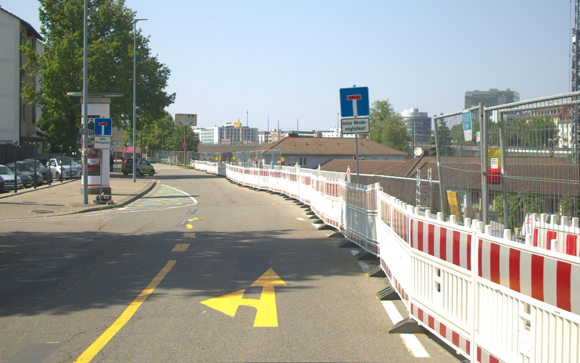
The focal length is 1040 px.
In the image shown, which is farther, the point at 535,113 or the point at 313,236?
the point at 313,236

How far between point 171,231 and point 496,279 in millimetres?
15892

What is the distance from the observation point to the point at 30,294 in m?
12.6

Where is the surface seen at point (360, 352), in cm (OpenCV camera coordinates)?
(59, 141, 842)

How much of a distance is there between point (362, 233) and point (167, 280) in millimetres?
4730

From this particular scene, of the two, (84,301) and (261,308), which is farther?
(84,301)

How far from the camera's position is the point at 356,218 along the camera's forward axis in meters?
17.9

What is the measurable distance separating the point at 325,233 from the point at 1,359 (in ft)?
42.0

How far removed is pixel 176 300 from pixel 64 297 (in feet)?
4.88

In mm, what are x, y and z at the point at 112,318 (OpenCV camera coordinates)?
(-1771, 1407, 10447)

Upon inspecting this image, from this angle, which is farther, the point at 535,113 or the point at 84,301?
the point at 84,301

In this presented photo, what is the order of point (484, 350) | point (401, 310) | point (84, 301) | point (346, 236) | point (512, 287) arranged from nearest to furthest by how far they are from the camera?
point (512, 287) < point (484, 350) < point (401, 310) < point (84, 301) < point (346, 236)

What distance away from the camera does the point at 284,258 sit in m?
16.1

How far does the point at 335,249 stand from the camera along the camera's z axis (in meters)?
17.5

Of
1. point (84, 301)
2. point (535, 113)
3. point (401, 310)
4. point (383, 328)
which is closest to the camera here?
point (535, 113)

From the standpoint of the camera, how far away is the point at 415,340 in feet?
29.5

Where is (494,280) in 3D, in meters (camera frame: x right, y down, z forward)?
(1.36, 0.67, 6.83)

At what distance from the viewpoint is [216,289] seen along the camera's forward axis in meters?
12.4

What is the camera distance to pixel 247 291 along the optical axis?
481 inches

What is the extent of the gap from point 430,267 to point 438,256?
0.15 m

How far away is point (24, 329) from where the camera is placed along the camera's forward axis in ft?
32.4

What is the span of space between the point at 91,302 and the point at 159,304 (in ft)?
2.80

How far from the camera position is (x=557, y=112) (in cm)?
793
